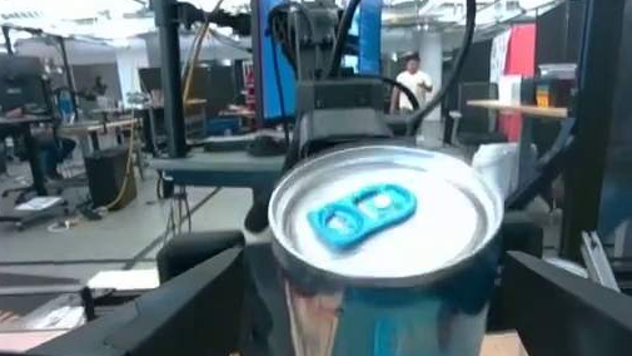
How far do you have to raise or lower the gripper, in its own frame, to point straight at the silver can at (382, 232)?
Up: 1.3 centimeters.
